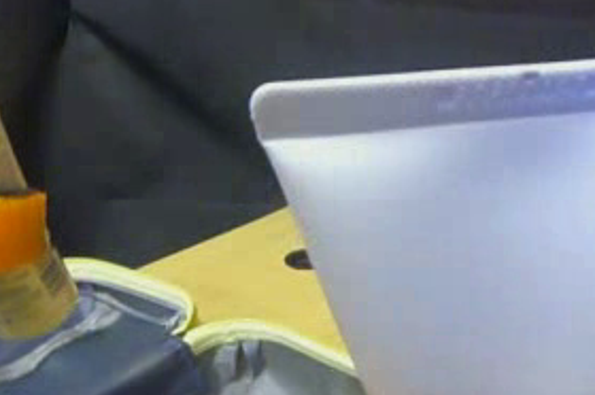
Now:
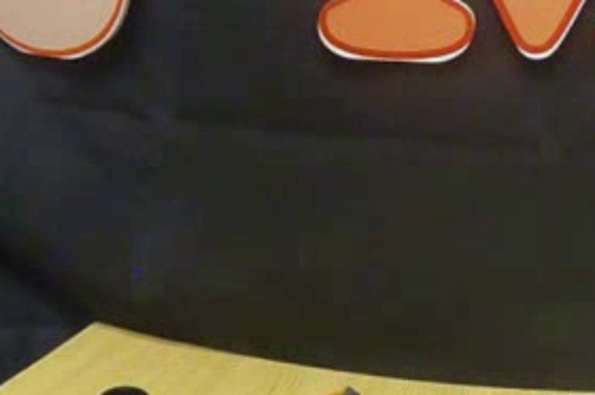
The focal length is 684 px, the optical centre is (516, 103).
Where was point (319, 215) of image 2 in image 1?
hidden
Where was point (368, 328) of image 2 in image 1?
hidden
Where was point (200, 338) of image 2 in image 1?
hidden
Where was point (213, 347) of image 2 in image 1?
hidden
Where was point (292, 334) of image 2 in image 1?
hidden
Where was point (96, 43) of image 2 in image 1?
out of view
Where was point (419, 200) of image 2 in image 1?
hidden
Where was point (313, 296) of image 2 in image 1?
hidden
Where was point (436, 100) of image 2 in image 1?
out of view
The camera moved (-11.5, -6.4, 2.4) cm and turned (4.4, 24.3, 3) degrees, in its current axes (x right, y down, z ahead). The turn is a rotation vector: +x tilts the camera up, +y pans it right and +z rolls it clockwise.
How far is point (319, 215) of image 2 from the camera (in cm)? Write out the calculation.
In image 1: hidden, so can't triangulate
Depth ≈ 54.3 cm
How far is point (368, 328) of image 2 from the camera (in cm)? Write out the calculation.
In image 1: hidden, so can't triangulate
Depth ≈ 58.8 cm
